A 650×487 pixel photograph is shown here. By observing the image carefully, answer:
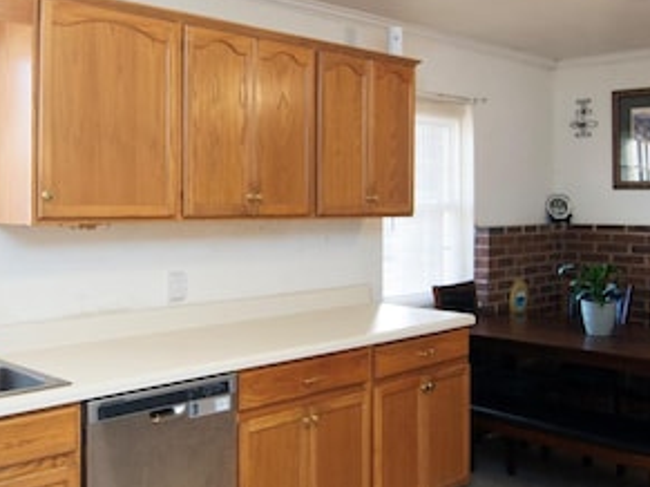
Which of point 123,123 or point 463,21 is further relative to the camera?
point 463,21

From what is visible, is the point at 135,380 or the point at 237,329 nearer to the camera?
the point at 135,380

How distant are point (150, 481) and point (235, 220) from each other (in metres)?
1.22

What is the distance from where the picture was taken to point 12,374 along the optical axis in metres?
2.56

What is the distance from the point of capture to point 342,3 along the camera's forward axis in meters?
3.99

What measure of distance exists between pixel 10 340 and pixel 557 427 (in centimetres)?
240

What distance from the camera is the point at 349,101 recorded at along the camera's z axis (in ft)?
12.2

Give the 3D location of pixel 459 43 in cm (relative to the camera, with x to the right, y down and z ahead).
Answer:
(77, -118, 491)

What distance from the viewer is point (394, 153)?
3.98 m

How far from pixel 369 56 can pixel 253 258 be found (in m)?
1.07

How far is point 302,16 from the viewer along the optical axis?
13.0 ft

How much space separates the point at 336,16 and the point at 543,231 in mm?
2309

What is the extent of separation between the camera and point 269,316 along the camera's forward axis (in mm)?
3775

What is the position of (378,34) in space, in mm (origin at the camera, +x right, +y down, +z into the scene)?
(272, -1103, 4359)

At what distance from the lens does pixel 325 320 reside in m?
3.75

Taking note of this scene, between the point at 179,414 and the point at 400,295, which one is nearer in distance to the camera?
the point at 179,414

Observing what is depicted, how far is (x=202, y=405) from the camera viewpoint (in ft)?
8.79

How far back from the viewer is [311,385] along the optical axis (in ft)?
10.2

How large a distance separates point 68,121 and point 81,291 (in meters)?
0.71

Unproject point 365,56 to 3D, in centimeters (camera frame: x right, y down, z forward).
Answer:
(17, -86, 378)

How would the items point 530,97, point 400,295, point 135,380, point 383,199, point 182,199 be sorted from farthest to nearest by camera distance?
point 530,97
point 400,295
point 383,199
point 182,199
point 135,380

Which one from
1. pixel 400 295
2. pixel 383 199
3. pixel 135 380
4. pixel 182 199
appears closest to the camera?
pixel 135 380

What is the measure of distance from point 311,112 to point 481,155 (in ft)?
6.21
